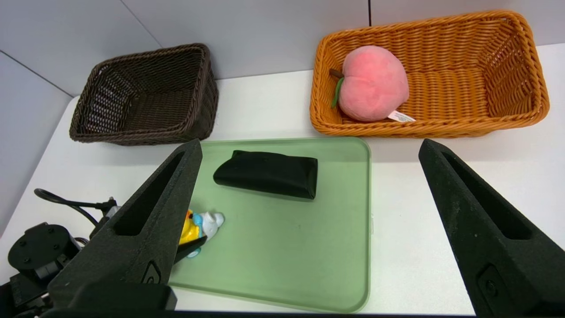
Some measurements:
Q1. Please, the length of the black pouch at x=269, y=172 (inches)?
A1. 6.6 inches

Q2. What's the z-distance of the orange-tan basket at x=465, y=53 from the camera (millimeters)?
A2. 458 millimeters

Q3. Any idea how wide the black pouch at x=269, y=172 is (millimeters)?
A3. 66 millimeters

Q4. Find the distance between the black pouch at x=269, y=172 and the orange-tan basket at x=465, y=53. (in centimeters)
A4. 37.0 centimeters

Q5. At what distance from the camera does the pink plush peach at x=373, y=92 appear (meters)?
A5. 0.417 meters

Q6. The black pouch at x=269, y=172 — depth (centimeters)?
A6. 46.4 centimeters

